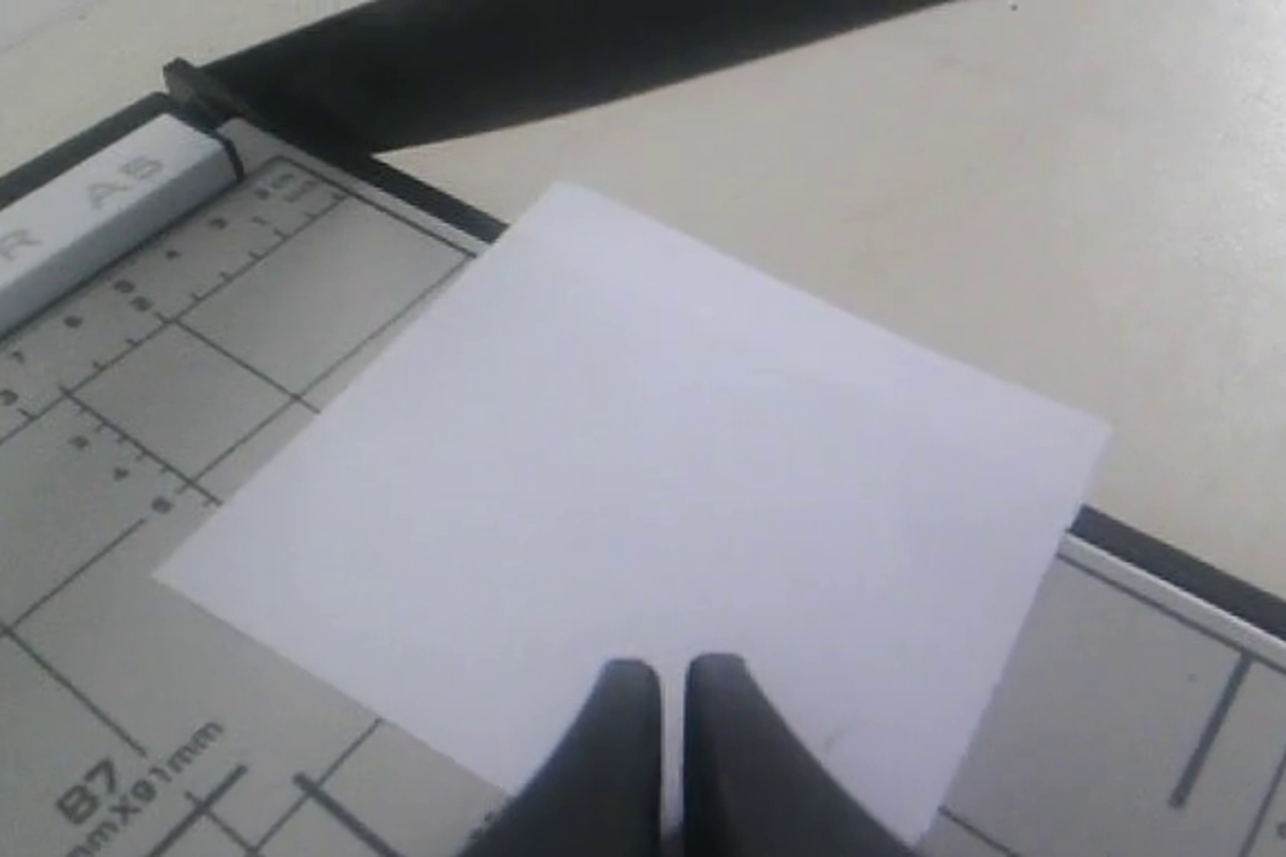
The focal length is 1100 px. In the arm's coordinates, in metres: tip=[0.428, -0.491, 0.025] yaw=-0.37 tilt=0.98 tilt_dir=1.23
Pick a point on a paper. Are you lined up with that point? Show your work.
Paper: at (635, 447)
Spot straight below the gripper: (692, 830)
Error right in the image ~ -0.010 m
Error up in the image ~ 0.064 m
Image right, in the arm's axes = (cos(yaw), sin(yaw)) = (cos(-0.37), sin(-0.37)) = (0.932, -0.362)
Image up, in the arm's axes = (-sin(yaw), cos(yaw)) = (0.362, 0.932)
Move = error right * image right + error up * image up = -0.010 * (0.932, -0.362) + 0.064 * (0.362, 0.932) = (0.014, 0.063) m
Goal = tip + move = (0.428, -0.491) + (0.014, 0.063) = (0.442, -0.428) m
Length of the move = sqrt(0.014**2 + 0.063**2) = 0.065 m
Lined up (within 0.02 m)? 0.065 >= 0.02, so no
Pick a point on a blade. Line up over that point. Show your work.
Blade: at (523, 56)
Spot straight below the gripper: (692, 830)
Error right in the image ~ -0.025 m
Error up in the image ~ 0.105 m
Image right, in the arm's axes = (cos(yaw), sin(yaw)) = (cos(-0.37), sin(-0.37)) = (0.932, -0.362)
Image up, in the arm's axes = (-sin(yaw), cos(yaw)) = (0.362, 0.932)
Move = error right * image right + error up * image up = -0.025 * (0.932, -0.362) + 0.105 * (0.362, 0.932) = (0.015, 0.107) m
Goal = tip + move = (0.428, -0.491) + (0.015, 0.107) = (0.443, -0.384) m
Length of the move = sqrt(0.015**2 + 0.107**2) = 0.108 m
Lined up to begin with (within 0.02 m)? 0.108 >= 0.02, so no
